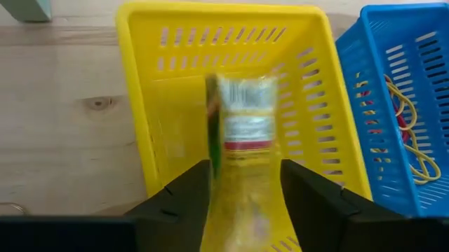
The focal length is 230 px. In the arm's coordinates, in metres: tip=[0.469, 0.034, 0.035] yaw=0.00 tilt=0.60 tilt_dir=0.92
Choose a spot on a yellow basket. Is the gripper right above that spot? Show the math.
Yellow basket: pixel (186, 39)
Going straight down, the gripper lands at: (247, 167)
Gap right in the image ≈ -0.030 m
Gap up in the image ≈ 0.063 m
Image right, in the arm's axes = (cos(yaw), sin(yaw)) = (cos(0.00), sin(0.00)) = (1.000, 0.000)
Image up, in the arm's axes = (-sin(yaw), cos(yaw)) = (0.000, 1.000)
Move = gap right * image right + gap up * image up = -0.030 * (1.000, 0.000) + 0.063 * (0.000, 1.000) = (-0.030, 0.063) m
New position = tip + move = (0.469, 0.034) + (-0.030, 0.063) = (0.439, 0.097) m
Length of the move = sqrt((-0.030)^2 + 0.063^2) = 0.070 m
Lined up (within 0.02 m)? 0.070 >= 0.02, so no
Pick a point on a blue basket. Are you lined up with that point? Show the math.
Blue basket: pixel (393, 44)
Going straight down, the gripper lands at: (247, 167)
Gap right in the image ≈ 0.176 m
Gap up in the image ≈ 0.113 m
Image right, in the arm's axes = (cos(yaw), sin(yaw)) = (cos(0.00), sin(0.00)) = (1.000, 0.000)
Image up, in the arm's axes = (-sin(yaw), cos(yaw)) = (0.000, 1.000)
Move = gap right * image right + gap up * image up = 0.176 * (1.000, 0.000) + 0.113 * (0.000, 1.000) = (0.176, 0.113) m
New position = tip + move = (0.469, 0.034) + (0.176, 0.113) = (0.645, 0.147) m
Length of the move = sqrt(0.176^2 + 0.113^2) = 0.209 m
Lined up (within 0.02 m)? 0.209 >= 0.02, so no
